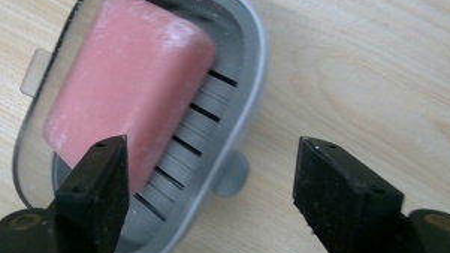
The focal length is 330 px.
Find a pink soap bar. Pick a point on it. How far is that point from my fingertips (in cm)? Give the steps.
Where the fingertips would meet: at (210, 165), depth ≈ 11.2 cm
Pink soap bar: at (144, 59), depth ≈ 14.4 cm
Forward = object depth − fingertip depth = 14.4 − 11.2 = 3.2 cm
Right of the fingertips ≈ -2.7 cm
Down from the fingertips ≈ -4.5 cm
Total distance = √(forward² + right² + down²) = √(3.2² + (-2.7)² + (-4.5)²) = 6.1 cm
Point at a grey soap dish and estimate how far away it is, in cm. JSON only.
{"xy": [202, 166], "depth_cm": 14.9}
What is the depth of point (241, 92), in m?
0.147
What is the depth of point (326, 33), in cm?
17.2
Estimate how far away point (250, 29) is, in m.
0.149
